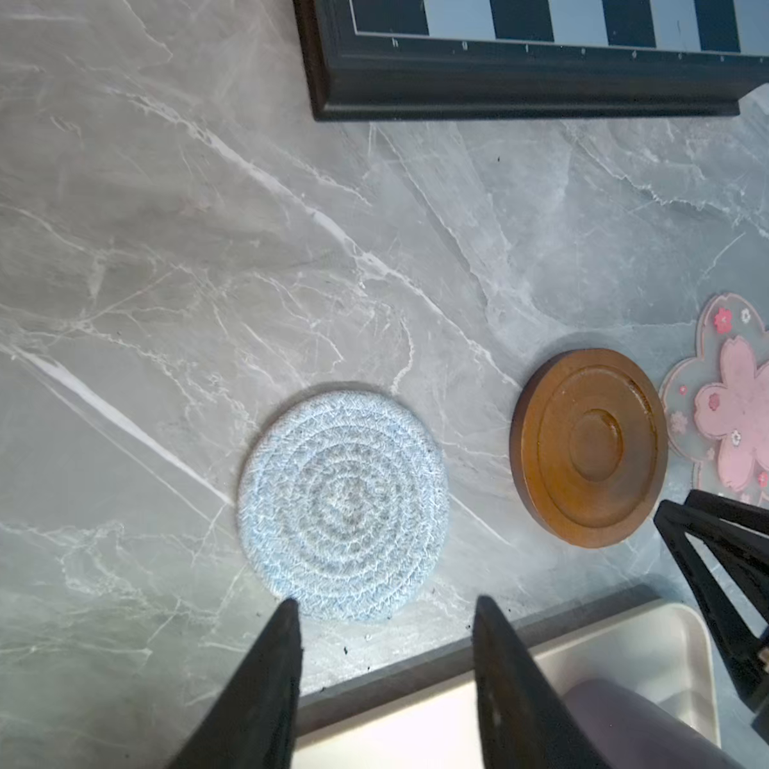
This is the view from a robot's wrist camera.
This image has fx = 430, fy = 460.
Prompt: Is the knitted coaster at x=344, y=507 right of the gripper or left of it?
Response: left

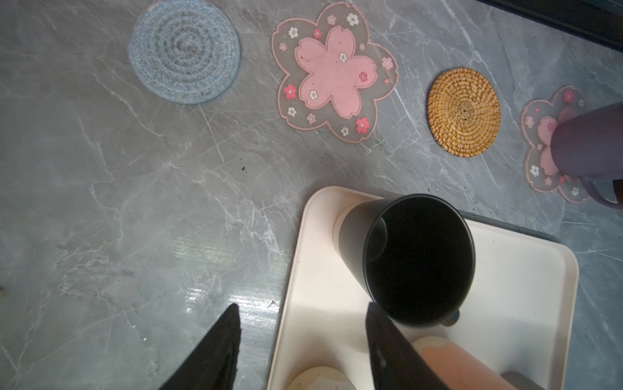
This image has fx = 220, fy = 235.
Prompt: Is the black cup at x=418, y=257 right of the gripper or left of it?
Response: right

